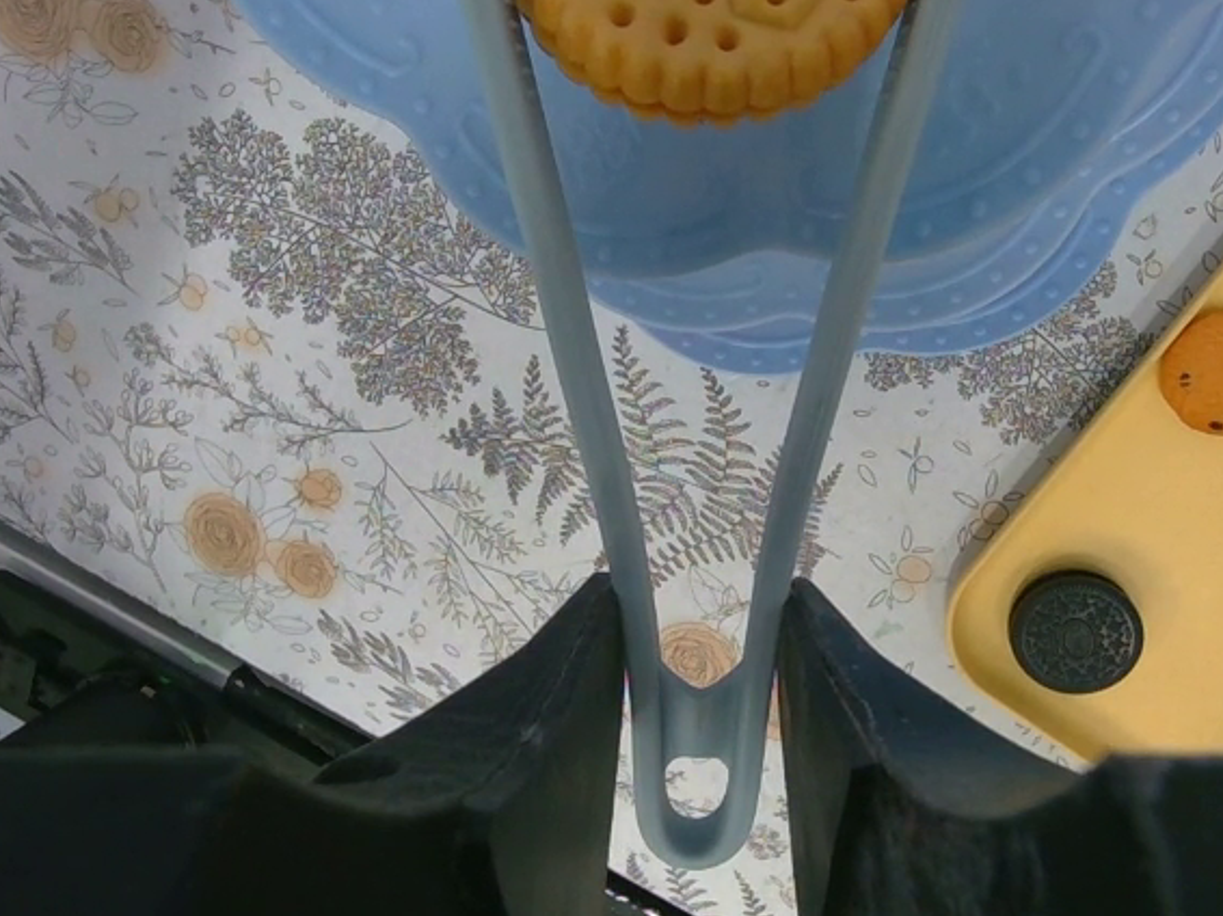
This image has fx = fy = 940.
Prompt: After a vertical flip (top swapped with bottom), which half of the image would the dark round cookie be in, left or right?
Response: right

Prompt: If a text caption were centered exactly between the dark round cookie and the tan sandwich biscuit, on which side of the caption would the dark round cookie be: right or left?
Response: right

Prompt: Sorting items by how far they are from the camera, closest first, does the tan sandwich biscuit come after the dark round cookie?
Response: no

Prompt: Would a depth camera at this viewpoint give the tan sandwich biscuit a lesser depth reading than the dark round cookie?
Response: yes

